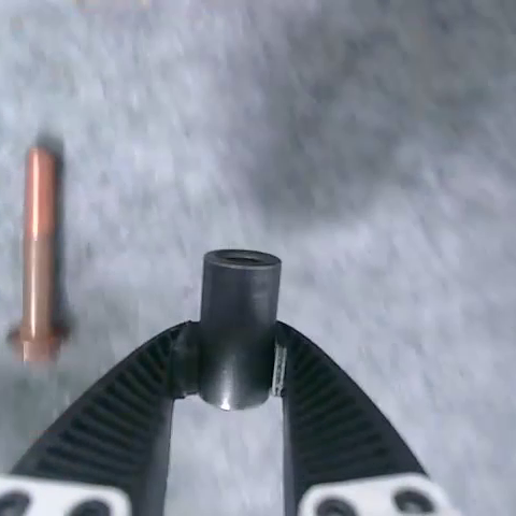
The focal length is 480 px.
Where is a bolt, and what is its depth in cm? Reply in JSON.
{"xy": [36, 338], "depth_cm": 16.4}
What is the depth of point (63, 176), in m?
0.155
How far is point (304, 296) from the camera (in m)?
0.169
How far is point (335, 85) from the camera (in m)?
0.141
